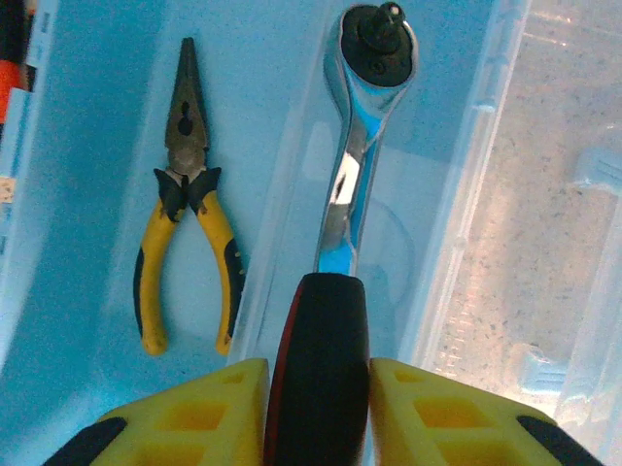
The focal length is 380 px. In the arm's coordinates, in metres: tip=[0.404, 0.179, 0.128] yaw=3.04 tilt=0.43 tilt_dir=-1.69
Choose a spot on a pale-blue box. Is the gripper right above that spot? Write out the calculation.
Pale-blue box: pixel (87, 117)
Where the gripper would land: (318, 378)
Gap right in the image ≈ -0.094 m
Gap up in the image ≈ 0.084 m
Image right, in the arm's axes = (cos(yaw), sin(yaw)) = (cos(3.04), sin(3.04)) = (-0.995, 0.101)
Image up, in the arm's axes = (-sin(yaw), cos(yaw)) = (-0.101, -0.995)
Move = gap right × image right + gap up × image up = -0.094 × (-0.995, 0.101) + 0.084 × (-0.101, -0.995) = (0.085, -0.093) m
Target = tip + move = (0.404, 0.179) + (0.085, -0.093) = (0.489, 0.086) m
Length of the move = √(0.085² + (-0.093)²) = 0.126 m
Lined up (within 0.02 m)? 0.126 ≥ 0.02, so no
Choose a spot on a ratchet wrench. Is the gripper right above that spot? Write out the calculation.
Ratchet wrench: pixel (348, 165)
Where the gripper would land: (318, 378)
Gap right in the image ≈ 0.010 m
Gap up in the image ≈ 0.056 m
Image right, in the arm's axes = (cos(yaw), sin(yaw)) = (cos(3.04), sin(3.04)) = (-0.995, 0.101)
Image up, in the arm's axes = (-sin(yaw), cos(yaw)) = (-0.101, -0.995)
Move = gap right × image right + gap up × image up = 0.010 × (-0.995, 0.101) + 0.056 × (-0.101, -0.995) = (-0.016, -0.055) m
Target = tip + move = (0.404, 0.179) + (-0.016, -0.055) = (0.388, 0.124) m
Length of the move = √((-0.016)² + (-0.055)²) = 0.057 m
Lined up (within 0.02 m)? 0.057 ≥ 0.02, so no
